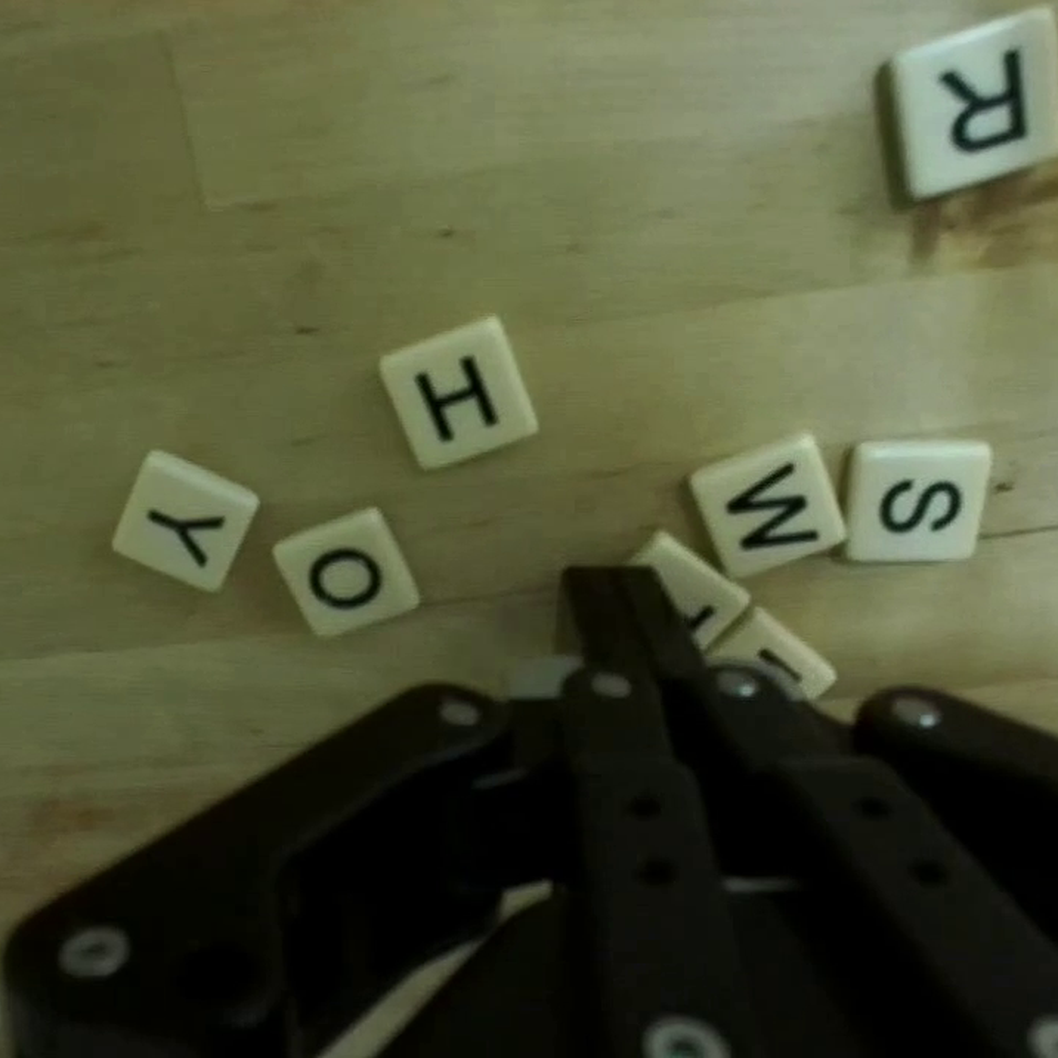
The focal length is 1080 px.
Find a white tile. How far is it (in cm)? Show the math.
Pixel: (455, 387)
Opposite edges: (400, 417), (518, 373)
Span in pixels = √((518 - 400)² + (417 - 373)²) = 126 px
Actual span ≈ 1.9 cm
Distance = focal length · actual span / span in pixels = 1080 · 1.9 / 126 = 16.3 cm
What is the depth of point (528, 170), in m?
0.147
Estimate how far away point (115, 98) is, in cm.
14.7
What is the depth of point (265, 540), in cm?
17.6
